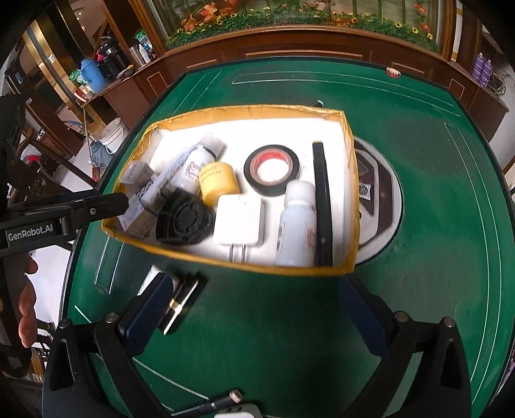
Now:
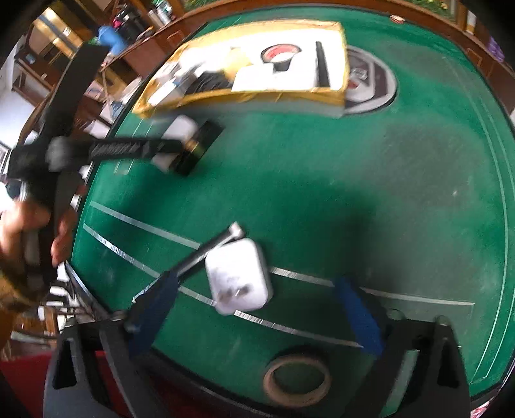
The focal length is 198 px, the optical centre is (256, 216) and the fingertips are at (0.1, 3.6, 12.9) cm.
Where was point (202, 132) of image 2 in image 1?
[184, 291]
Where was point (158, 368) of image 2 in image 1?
out of view
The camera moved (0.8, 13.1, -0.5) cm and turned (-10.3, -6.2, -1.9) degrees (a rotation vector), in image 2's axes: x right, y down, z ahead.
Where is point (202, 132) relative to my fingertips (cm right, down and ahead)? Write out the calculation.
In image 1: (184, 291)
Lens distortion: too large to triangulate
Estimated depth: about 19.9 cm
Right of the camera: about -5.9 cm
Down from the camera: about -9.2 cm
Offset = (right, down, depth) - fingertips = (-5.9, -9.2, 19.9) - (0.1, 3.6, 12.9) = (-6.0, -12.8, 7.0) cm
Between the fingers? no
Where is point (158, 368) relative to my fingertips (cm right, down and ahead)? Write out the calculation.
In image 1: out of view, so can't triangulate
Estimated depth: about 14.6 cm
Right of the camera: about -10.6 cm
Down from the camera: about 16.4 cm
Offset = (right, down, depth) - fingertips = (-10.6, 16.4, 14.6) - (0.1, 3.6, 12.9) = (-10.7, 12.8, 1.7) cm
Between the fingers? no
